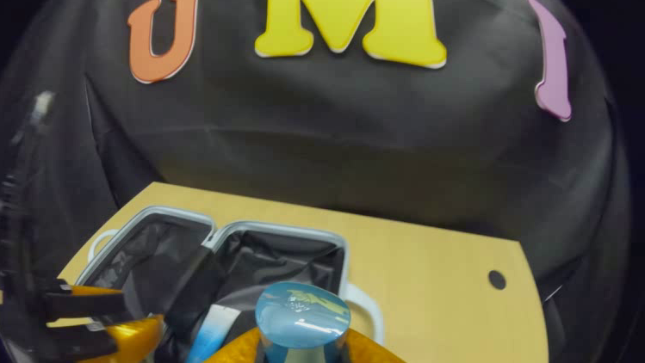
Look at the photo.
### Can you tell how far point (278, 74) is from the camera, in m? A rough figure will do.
0.54 metres

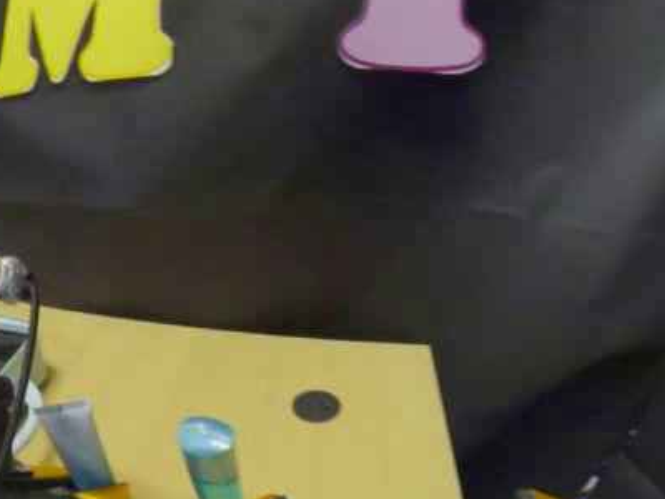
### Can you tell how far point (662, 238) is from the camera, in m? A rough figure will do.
0.71 metres

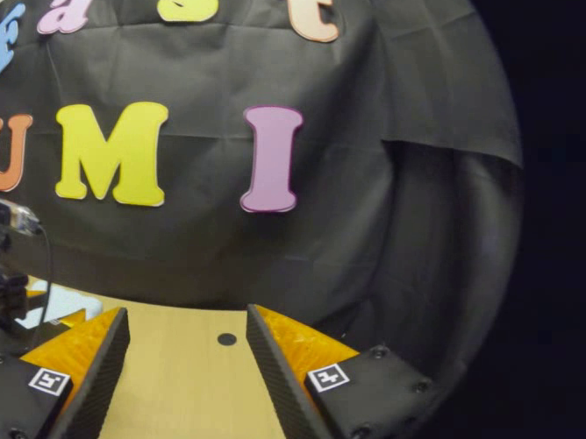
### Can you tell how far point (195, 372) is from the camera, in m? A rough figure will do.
0.60 metres

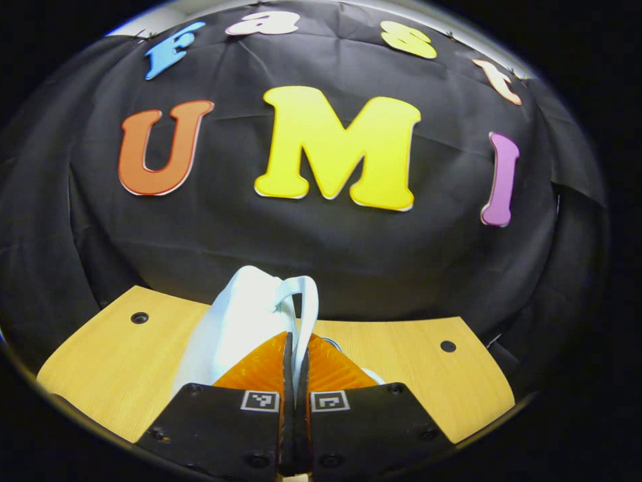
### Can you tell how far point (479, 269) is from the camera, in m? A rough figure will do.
0.49 metres

